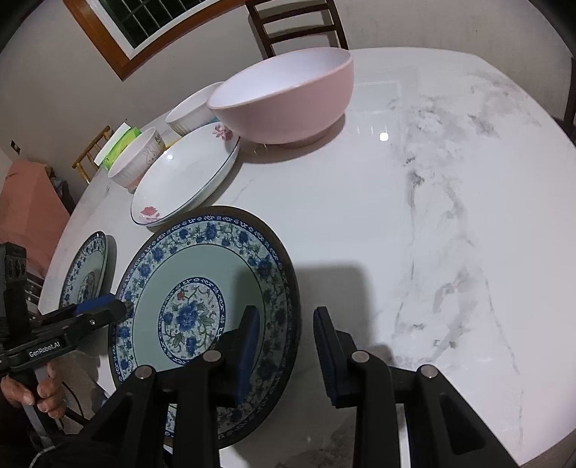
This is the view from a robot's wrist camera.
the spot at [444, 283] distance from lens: 4.7 inches.
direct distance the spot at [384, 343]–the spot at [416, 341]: 0.8 inches.
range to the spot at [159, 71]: 35.1 inches.
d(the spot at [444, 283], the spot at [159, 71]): 57.3 inches.
